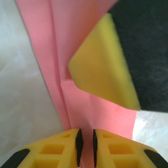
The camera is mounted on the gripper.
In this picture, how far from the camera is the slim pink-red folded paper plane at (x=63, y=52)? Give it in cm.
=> roughly 8.9 centimeters
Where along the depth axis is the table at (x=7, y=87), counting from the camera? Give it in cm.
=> roughly 8.2 centimeters
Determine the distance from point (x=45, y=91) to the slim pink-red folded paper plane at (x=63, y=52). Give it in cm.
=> roughly 2.8 centimeters
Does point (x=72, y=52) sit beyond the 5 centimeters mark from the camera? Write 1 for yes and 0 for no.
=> 1
